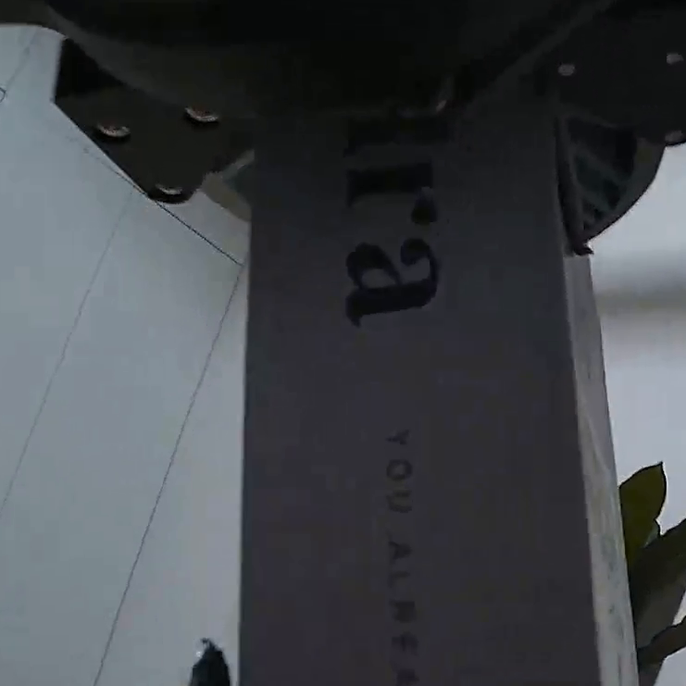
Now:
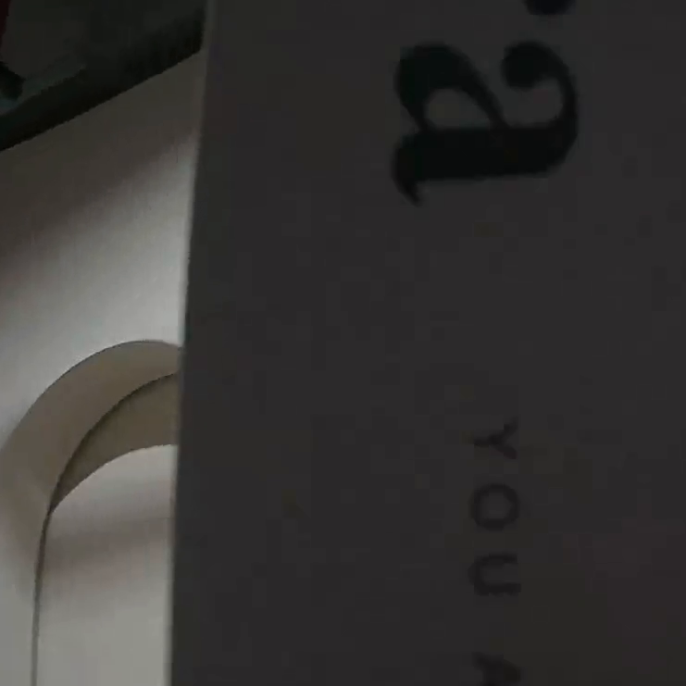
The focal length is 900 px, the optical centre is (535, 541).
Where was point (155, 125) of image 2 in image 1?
hidden
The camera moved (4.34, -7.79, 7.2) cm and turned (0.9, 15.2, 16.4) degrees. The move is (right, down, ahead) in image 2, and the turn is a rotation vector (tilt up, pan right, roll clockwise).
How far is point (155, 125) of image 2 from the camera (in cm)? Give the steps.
In image 1: hidden, so can't triangulate
Depth ≈ 216.3 cm
